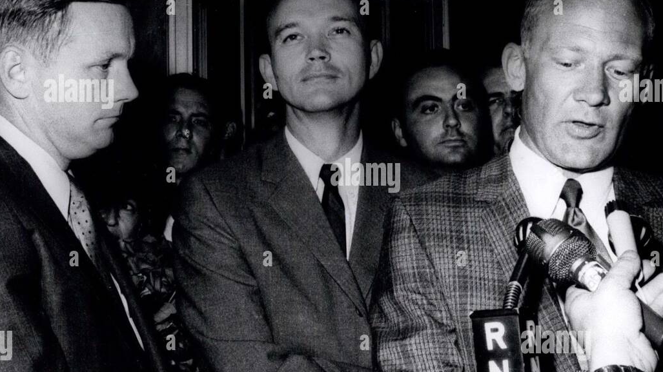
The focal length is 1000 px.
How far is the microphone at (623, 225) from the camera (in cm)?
227.9
